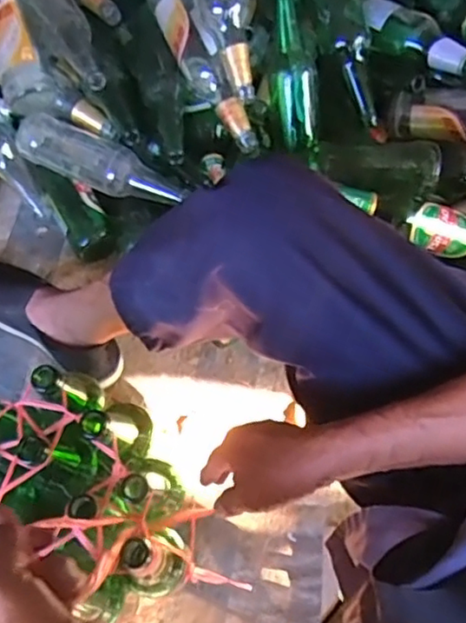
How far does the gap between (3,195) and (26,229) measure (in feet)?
0.23

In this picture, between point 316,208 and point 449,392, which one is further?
point 316,208

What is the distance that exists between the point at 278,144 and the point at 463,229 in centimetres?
30.4

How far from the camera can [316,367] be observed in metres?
0.48

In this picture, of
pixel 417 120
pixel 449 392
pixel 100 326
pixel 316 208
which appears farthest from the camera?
pixel 417 120

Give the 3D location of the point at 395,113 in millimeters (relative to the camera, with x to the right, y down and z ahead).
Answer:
(228, -278, 849)

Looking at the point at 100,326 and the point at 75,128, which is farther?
the point at 75,128

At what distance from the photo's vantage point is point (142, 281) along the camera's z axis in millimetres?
599

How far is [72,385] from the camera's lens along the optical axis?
2.076 ft

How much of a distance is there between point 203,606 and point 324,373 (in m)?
0.40

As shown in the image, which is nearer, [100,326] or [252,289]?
[252,289]

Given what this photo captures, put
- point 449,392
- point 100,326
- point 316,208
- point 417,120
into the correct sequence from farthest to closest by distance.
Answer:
point 417,120, point 100,326, point 316,208, point 449,392

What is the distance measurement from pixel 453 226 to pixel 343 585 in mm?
488

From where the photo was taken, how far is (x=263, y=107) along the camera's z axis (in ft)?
2.76

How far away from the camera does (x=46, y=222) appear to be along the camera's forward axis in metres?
0.91

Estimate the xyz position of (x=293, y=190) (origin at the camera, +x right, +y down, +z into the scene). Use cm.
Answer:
(4.6, -9.2, 46.1)

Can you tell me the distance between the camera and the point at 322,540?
752 mm

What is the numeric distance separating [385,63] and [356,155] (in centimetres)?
18.8

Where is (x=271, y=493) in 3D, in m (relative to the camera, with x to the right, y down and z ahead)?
(0.029, 0.138, 0.457)

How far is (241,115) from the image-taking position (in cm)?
80.4

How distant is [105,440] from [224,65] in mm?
499

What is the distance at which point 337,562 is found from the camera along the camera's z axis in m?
0.48

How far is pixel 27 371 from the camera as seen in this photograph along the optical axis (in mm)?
833
